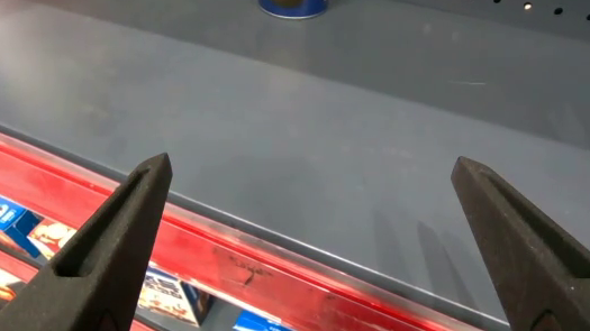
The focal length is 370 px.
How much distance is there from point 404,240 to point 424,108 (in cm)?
9.4

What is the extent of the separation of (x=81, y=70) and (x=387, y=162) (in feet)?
0.691

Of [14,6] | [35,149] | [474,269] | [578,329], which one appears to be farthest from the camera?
[14,6]

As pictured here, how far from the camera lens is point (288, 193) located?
0.187 meters

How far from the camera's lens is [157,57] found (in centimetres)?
25.8

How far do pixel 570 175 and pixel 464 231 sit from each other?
0.244ft

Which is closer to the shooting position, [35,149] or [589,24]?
[35,149]

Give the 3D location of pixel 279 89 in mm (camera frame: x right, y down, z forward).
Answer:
(-10, -49, 238)

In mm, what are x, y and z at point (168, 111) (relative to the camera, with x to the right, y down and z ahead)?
(-77, -33, 224)

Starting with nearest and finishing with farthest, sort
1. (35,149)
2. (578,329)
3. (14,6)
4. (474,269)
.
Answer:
1. (578,329)
2. (474,269)
3. (35,149)
4. (14,6)

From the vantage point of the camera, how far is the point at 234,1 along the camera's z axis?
308 millimetres

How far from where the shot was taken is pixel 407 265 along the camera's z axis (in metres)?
0.163

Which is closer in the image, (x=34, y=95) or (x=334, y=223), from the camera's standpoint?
(x=334, y=223)

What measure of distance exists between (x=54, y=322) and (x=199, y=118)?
16.9 centimetres

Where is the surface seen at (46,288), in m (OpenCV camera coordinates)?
(-0.048, 0.024, 0.069)

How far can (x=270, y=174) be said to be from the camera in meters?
0.194

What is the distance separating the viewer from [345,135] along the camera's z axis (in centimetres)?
21.2

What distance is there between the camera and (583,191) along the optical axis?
0.190 metres

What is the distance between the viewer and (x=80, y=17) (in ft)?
0.946

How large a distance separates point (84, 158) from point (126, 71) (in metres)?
0.078

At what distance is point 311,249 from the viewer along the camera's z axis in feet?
0.547

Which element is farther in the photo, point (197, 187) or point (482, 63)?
point (482, 63)

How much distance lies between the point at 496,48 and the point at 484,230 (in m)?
0.222
